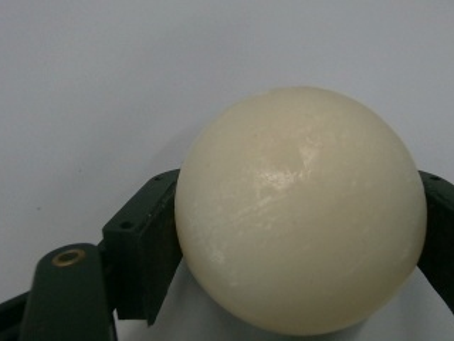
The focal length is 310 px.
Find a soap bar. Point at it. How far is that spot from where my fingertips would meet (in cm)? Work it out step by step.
Where the fingertips would meet: pixel (287, 191), depth ≈ 11.4 cm
Soap bar: pixel (301, 202), depth ≈ 6.3 cm
Forward = object depth - fingertip depth = 6.3 - 11.4 = -5.1 cm
Right of the fingertips ≈ -0.1 cm
Down from the fingertips ≈ -0.1 cm
Distance = sqrt(forward^2 + right^2 + down^2) = sqrt((-5.1)^2 + (-0.1)^2 + (-0.1)^2) = 5.1 cm
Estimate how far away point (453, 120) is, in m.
0.13
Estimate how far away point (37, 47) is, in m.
0.13
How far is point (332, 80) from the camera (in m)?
0.13
